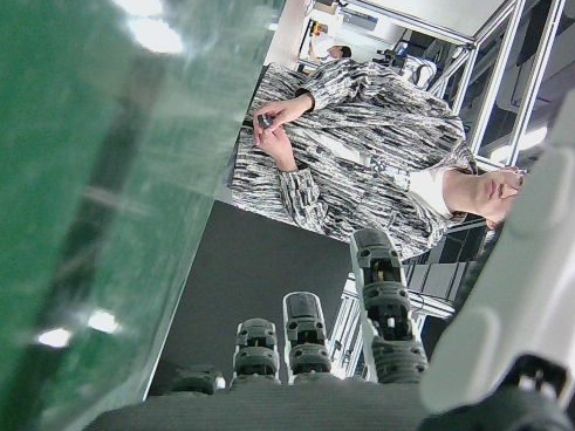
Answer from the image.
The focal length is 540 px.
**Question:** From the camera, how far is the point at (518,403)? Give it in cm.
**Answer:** 7.9 cm

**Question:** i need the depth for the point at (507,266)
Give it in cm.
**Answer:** 9.1 cm

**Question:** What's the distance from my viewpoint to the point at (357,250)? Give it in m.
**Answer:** 0.245 m

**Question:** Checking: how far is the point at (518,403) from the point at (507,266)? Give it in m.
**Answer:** 0.023 m

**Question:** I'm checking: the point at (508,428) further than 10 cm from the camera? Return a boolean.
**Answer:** False

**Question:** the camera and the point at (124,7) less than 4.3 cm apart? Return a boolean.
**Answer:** False

